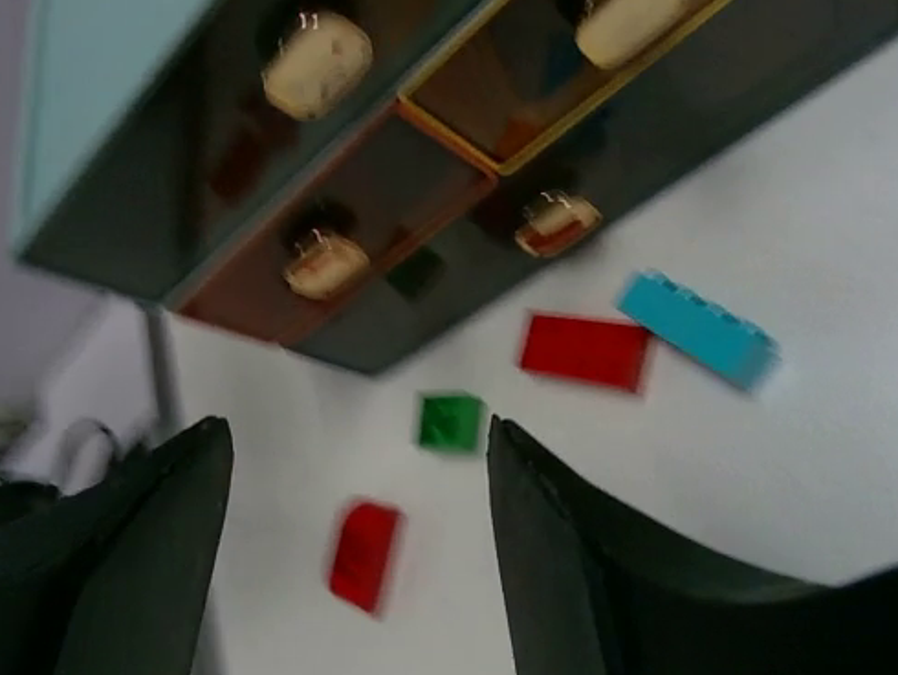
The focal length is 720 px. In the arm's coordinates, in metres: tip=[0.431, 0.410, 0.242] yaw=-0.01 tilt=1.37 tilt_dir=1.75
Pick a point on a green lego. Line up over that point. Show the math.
Green lego: at (449, 415)
Spot straight below the gripper: (737, 546)
Offset right in the image: about -0.133 m
Offset up in the image: about 0.082 m
Image right, in the arm's axes = (cos(yaw), sin(yaw)) = (cos(-0.01), sin(-0.01)) = (1.000, -0.010)
Image up, in the arm's axes = (-sin(yaw), cos(yaw)) = (0.010, 1.000)
Move = offset right * image right + offset up * image up = -0.133 * (1.000, -0.010) + 0.082 * (0.010, 1.000) = (-0.132, 0.083) m
Goal = tip + move = (0.431, 0.410) + (-0.132, 0.083) = (0.299, 0.493) m
Length of the move = sqrt((-0.132)^2 + 0.083^2) = 0.156 m
Lined up already (within 0.02 m)? 0.156 >= 0.02, so no
